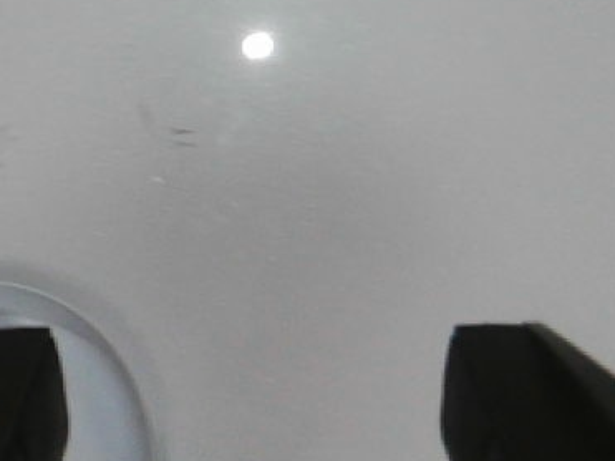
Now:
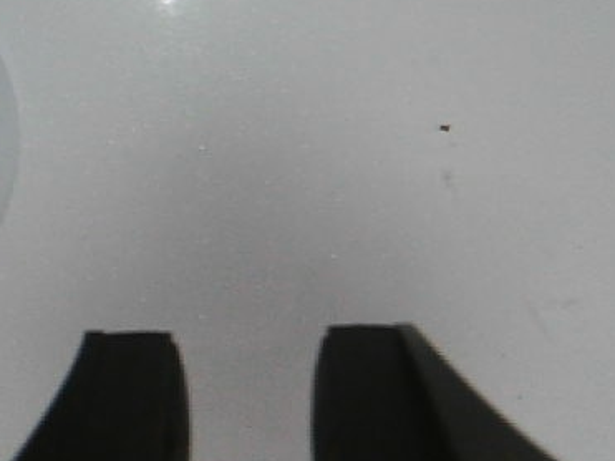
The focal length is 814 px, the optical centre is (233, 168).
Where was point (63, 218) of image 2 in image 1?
out of view
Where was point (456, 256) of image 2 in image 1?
out of view
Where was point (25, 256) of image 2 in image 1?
out of view
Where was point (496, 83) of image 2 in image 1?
out of view
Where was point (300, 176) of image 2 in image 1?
out of view
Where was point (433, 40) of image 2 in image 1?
out of view
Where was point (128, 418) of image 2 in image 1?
on the gripper
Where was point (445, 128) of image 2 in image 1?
out of view
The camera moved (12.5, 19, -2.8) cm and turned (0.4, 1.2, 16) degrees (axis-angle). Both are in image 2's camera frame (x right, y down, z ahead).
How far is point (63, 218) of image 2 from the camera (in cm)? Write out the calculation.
Match in image 1: out of view, so can't triangulate
Estimated depth ≈ 34.3 cm
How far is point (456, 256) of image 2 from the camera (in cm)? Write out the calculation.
Match in image 1: out of view, so can't triangulate
Estimated depth ≈ 31.3 cm
